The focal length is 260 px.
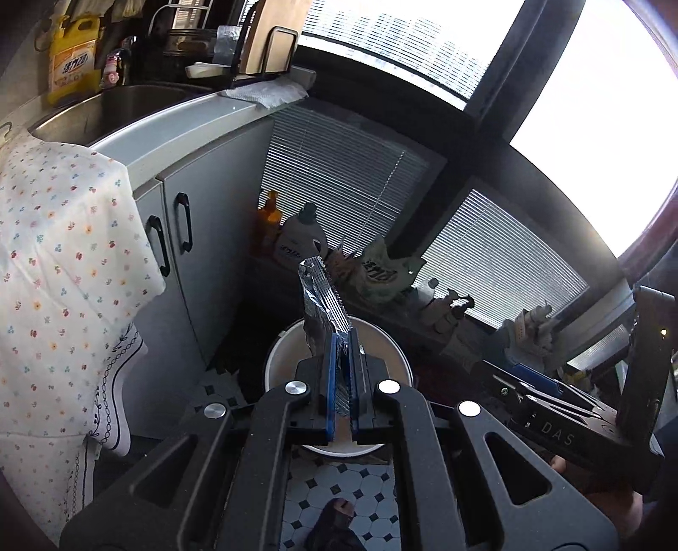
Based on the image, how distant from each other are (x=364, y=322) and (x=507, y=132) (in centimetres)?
57.2

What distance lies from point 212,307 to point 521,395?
2.392 feet

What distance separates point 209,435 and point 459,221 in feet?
2.588

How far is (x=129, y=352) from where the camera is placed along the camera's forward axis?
28.8 cm

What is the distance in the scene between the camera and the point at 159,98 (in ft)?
1.180

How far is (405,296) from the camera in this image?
2.882ft

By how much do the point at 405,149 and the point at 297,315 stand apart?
2.310 ft

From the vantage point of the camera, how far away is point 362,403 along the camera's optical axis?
0.070m

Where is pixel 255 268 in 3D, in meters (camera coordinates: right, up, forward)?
(-0.285, 0.012, 0.866)

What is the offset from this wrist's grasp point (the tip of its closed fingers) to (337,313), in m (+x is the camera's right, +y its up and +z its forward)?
(0.000, 0.012, 0.012)

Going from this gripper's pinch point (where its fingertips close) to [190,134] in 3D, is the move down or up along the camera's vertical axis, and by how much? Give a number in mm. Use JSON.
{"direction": "up", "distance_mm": 208}

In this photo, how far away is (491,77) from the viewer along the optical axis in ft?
1.393

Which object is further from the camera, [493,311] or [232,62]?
[493,311]

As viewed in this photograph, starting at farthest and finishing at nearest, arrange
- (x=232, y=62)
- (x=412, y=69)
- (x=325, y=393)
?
1. (x=412, y=69)
2. (x=232, y=62)
3. (x=325, y=393)

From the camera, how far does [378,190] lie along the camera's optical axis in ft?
2.376

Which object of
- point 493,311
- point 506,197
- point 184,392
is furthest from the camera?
point 493,311

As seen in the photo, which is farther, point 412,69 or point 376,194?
point 376,194

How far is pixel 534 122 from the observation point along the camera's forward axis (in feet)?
1.398

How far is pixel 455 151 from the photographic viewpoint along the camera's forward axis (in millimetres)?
573

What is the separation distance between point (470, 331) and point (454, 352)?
0.376 ft

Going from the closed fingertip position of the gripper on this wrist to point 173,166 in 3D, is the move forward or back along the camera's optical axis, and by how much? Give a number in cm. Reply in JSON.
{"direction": "forward", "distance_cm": 15.1}

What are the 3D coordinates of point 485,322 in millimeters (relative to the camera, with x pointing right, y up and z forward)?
(612, -213, 952)

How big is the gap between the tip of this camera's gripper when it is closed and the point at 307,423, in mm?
68

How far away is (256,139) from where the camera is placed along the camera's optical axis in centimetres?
46.1

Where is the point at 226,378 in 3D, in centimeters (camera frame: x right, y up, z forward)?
(-44.6, -42.7, 90.9)

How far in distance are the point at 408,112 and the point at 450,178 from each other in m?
0.209
